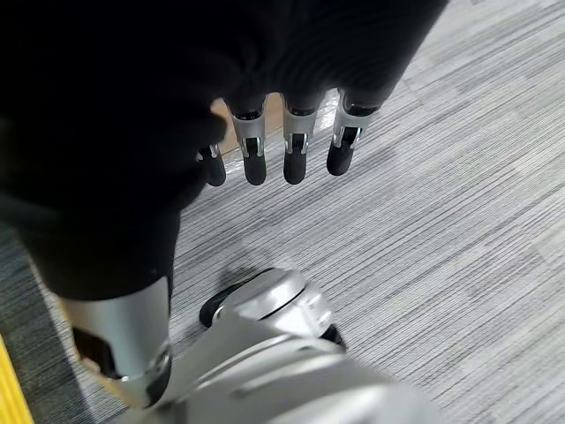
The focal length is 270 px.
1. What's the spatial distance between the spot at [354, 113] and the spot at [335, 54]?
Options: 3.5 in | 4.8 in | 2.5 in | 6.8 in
2.5 in
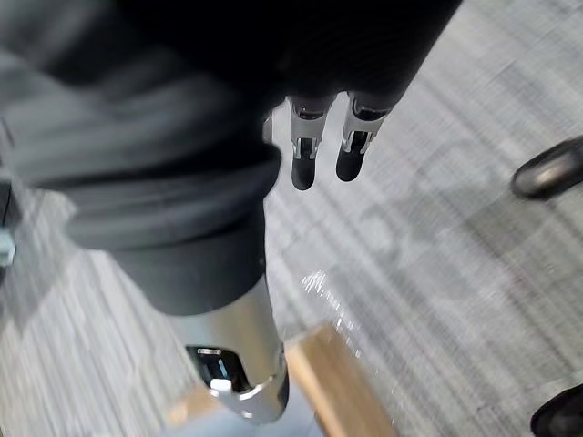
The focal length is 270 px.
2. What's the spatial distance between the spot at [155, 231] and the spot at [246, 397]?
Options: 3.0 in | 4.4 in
4.4 in
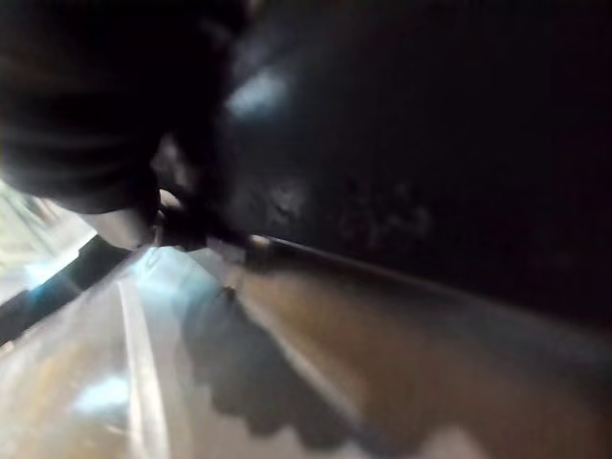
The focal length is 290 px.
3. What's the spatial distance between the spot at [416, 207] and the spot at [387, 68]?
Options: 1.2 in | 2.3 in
1.2 in
